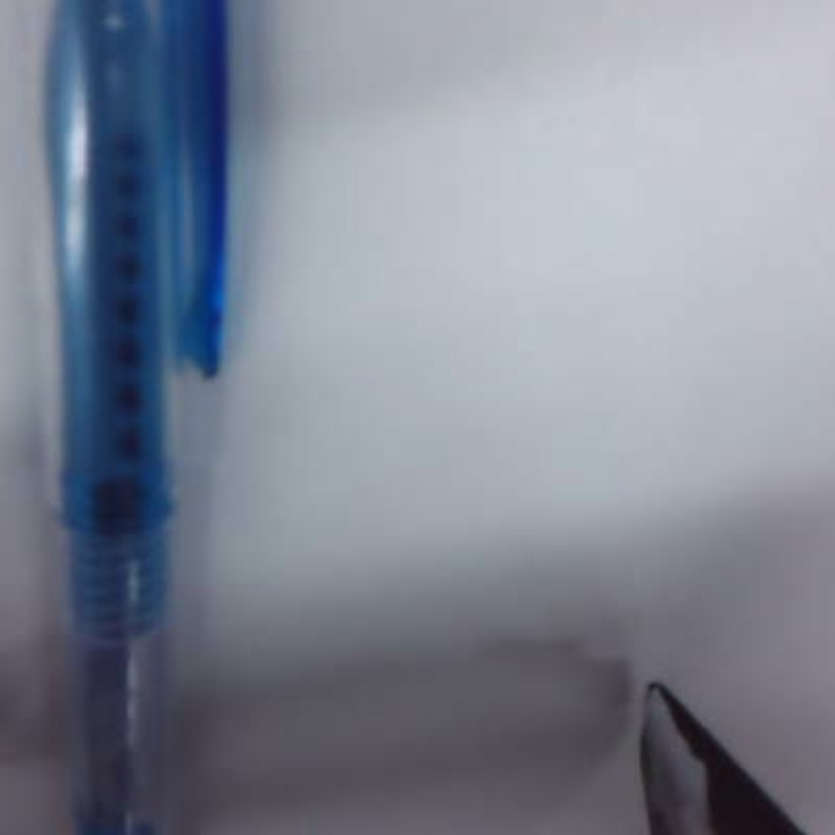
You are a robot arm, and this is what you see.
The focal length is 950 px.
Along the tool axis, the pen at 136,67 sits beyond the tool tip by 18 mm.
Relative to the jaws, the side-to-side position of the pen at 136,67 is 14 mm left.
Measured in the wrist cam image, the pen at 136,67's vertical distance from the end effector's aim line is 58 mm up.
